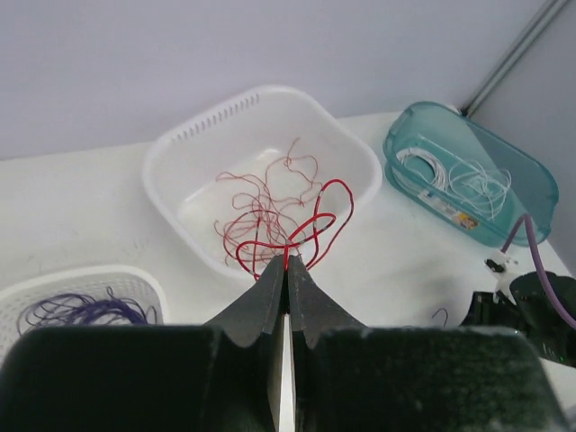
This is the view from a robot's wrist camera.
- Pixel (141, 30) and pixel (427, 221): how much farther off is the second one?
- ~23.0 centimeters.
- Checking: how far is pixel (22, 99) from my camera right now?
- ~54.6 centimeters.
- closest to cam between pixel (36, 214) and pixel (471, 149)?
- Pixel (36, 214).
